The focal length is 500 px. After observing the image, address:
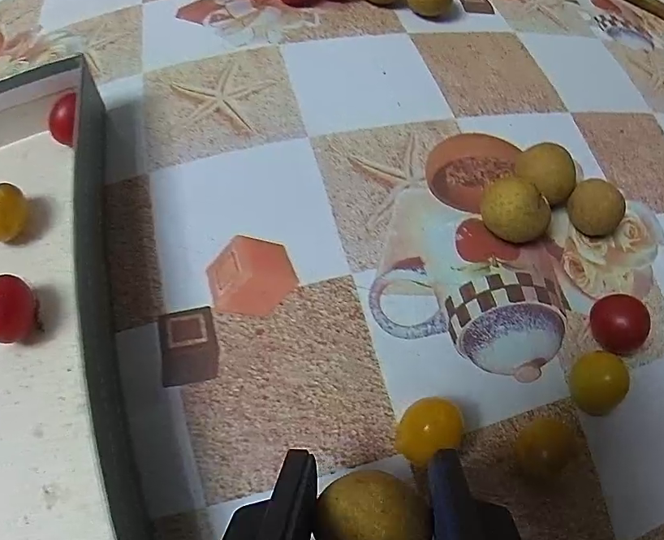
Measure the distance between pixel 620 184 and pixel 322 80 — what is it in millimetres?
148

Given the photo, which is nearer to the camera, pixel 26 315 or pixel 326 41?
pixel 26 315

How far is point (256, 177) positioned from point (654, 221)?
0.594 ft

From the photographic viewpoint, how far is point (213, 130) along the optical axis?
20.1cm

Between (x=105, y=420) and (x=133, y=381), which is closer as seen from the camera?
(x=105, y=420)

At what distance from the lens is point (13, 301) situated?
0.14 m

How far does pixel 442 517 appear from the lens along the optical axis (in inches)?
3.52

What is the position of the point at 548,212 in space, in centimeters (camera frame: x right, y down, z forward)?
(7.9, -2.3, 17.3)

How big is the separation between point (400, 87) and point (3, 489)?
8.98 inches

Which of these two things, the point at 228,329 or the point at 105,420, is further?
the point at 228,329

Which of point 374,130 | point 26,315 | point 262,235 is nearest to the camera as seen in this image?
point 26,315

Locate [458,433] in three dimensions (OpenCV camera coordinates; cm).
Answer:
(3.8, 4.8, 14.0)

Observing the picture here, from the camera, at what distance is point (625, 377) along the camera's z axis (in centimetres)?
14.8

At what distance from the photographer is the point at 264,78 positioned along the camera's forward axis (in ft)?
0.71

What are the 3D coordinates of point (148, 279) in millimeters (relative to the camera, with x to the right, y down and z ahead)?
(-66, 2, 171)

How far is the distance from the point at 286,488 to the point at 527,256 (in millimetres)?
134

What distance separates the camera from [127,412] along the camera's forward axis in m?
0.15

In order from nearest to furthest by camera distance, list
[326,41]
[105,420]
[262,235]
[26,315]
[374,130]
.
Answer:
[105,420] < [26,315] < [262,235] < [374,130] < [326,41]

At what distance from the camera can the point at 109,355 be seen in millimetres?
149

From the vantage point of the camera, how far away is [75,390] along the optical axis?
0.15 metres

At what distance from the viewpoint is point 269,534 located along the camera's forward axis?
0.268ft

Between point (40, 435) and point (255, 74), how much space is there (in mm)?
173

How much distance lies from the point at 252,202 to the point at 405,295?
67 mm
